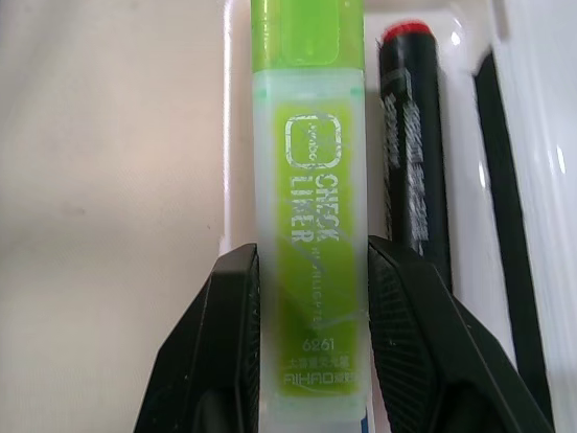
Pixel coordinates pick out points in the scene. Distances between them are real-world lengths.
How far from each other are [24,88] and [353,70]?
5.32 inches

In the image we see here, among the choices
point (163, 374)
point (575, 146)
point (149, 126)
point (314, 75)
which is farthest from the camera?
point (149, 126)

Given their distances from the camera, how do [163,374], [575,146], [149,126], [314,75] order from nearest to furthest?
[163,374] → [314,75] → [575,146] → [149,126]

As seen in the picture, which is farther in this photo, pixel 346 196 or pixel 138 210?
pixel 138 210

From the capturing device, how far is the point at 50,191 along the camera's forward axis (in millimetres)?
146

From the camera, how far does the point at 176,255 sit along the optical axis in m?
0.140

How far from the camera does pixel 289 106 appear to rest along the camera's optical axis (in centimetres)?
8.5

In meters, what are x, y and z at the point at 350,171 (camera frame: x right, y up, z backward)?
(0.013, 0.009, -0.085)

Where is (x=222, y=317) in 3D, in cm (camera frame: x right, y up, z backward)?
(-1.1, -1.7, -6.7)

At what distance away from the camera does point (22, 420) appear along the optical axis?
13.0 cm

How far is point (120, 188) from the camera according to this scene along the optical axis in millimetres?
146

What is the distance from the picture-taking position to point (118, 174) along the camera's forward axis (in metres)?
0.147

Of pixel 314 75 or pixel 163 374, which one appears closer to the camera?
pixel 163 374

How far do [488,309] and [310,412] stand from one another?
7.5 centimetres

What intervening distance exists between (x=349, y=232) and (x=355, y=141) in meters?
0.019

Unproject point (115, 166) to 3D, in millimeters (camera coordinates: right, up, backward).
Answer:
(-63, 18, -148)

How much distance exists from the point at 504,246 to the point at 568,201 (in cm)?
2.3

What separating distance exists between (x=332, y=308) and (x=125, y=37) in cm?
13.6

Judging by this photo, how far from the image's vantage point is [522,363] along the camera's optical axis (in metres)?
0.128

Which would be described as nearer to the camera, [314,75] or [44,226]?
[314,75]

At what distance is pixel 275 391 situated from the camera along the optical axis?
90mm

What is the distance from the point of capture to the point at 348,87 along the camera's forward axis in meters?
0.085
